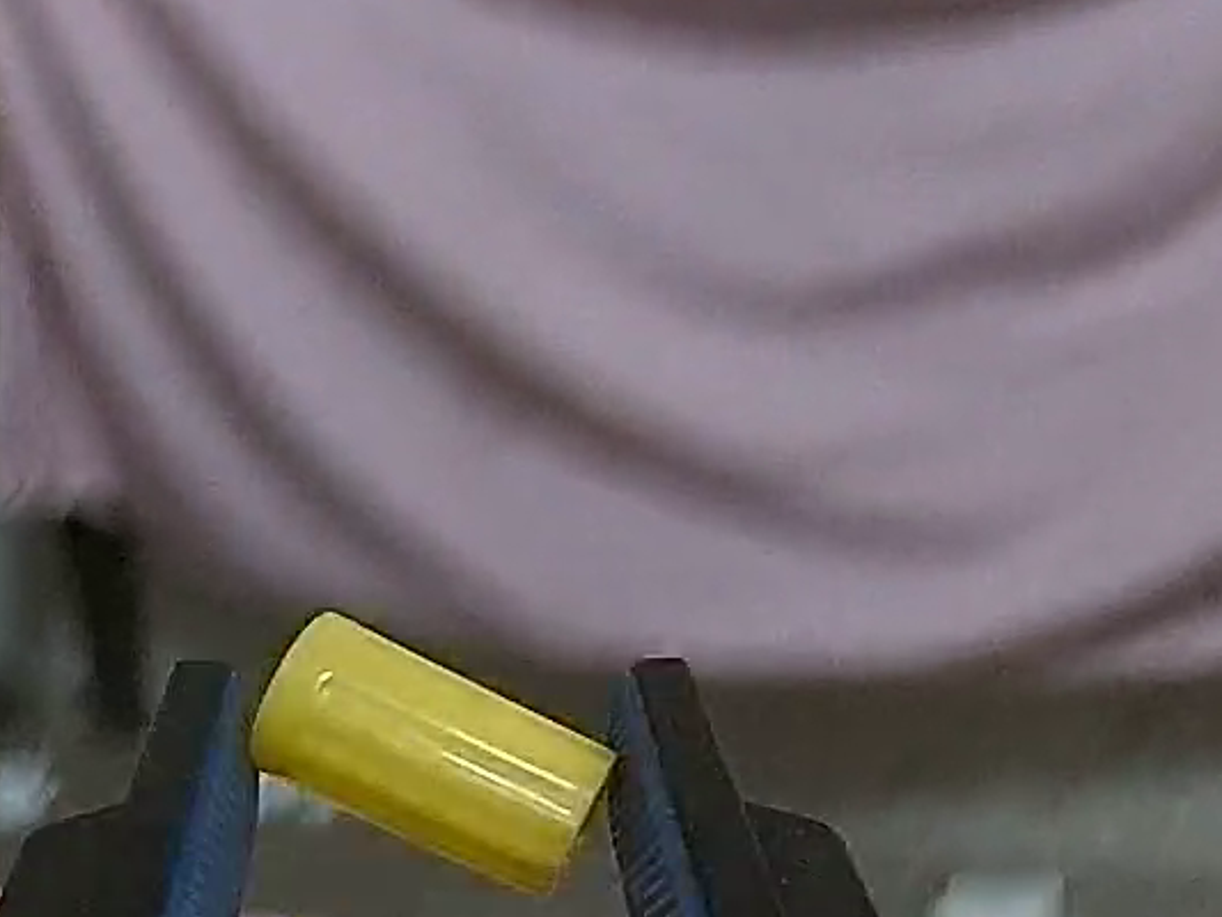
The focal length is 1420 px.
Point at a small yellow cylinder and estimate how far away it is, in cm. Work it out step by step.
Pixel: (432, 780)
Edge pixels: (392, 839), (469, 679)
Size in pixels = sqrt((469 - 392)^2 + (839 - 679)^2) = 178 px
Physical size ≈ 1.5 cm
Depth = focal length * physical size / size in pixels = 1420 * 1.5 / 178 = 12.0 cm
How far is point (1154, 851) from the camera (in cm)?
100.0
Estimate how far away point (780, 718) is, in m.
1.15
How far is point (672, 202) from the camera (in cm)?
101.4
